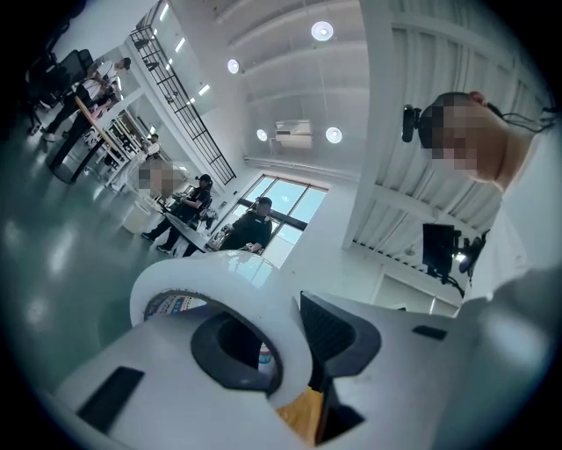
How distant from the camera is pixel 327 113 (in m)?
3.423

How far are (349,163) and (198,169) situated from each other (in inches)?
234.85

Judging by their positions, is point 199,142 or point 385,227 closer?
point 385,227

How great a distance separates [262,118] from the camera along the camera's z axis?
15.312ft

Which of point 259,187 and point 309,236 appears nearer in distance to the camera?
point 309,236

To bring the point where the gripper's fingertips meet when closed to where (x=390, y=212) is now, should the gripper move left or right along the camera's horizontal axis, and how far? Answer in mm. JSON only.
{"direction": "right", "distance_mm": 1854}

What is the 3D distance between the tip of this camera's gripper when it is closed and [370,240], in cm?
347.1

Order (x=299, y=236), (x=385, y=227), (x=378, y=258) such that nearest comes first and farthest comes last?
(x=385, y=227), (x=378, y=258), (x=299, y=236)

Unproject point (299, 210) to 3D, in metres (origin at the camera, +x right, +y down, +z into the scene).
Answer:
(0.565, -0.576, 4.659)

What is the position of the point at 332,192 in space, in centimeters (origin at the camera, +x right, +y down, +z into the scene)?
(165.4, -118.7, 430.8)

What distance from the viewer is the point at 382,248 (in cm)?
279.4

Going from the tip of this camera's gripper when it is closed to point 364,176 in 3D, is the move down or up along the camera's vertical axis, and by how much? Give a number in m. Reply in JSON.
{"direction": "up", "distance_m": 0.714}

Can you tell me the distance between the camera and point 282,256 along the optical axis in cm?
397.8

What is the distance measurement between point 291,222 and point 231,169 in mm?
4058

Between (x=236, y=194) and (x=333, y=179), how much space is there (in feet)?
12.846

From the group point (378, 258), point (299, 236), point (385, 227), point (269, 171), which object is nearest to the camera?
point (385, 227)

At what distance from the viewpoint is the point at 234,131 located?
508.3cm

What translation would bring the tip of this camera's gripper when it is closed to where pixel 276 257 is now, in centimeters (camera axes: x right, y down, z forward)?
(-24.8, 91.0, 389.0)

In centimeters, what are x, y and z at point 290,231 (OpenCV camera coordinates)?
(20.7, 16.4, 436.8)

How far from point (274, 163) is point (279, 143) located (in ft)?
3.044

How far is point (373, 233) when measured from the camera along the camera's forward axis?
2.623 metres

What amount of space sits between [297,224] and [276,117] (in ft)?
14.303

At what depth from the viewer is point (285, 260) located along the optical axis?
3.542 meters

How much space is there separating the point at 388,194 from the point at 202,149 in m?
6.338

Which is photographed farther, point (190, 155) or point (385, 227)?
point (190, 155)

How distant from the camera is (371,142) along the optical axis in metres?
1.129

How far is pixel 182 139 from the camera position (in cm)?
371.9
